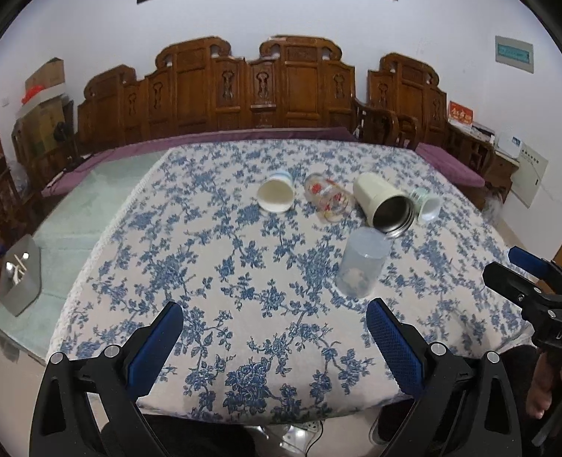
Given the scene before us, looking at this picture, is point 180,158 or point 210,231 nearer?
point 210,231

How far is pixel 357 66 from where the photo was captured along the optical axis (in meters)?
1.199

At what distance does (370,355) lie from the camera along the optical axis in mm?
228

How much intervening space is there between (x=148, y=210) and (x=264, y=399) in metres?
0.445

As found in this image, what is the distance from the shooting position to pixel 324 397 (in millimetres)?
191

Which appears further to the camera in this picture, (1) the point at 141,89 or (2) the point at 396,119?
(1) the point at 141,89

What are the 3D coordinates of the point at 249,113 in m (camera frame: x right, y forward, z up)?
(-0.193, 1.305, 0.732)

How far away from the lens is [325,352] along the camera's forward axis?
9.24 inches

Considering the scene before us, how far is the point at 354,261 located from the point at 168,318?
0.219 m

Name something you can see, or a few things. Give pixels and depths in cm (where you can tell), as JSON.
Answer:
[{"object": "tablecloth", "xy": [239, 282], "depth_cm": 31.2}, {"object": "carved wooden bench", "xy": [261, 93], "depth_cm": 125.7}, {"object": "cream steel-lined tumbler", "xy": [383, 205]}, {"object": "printed glass", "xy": [330, 201]}, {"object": "small pale green cup", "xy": [426, 205], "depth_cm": 41.9}, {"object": "grey box", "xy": [19, 279]}]

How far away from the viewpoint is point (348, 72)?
1198 mm

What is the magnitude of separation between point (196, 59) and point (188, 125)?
474 millimetres

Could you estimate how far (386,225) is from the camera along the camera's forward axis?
39.8cm

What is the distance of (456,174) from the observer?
94.2cm

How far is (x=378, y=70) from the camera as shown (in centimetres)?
119.3

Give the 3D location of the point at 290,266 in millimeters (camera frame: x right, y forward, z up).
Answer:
(14, 334, -56)

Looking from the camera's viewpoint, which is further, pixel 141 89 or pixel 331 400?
pixel 141 89

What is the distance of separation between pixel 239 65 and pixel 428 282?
4.910ft
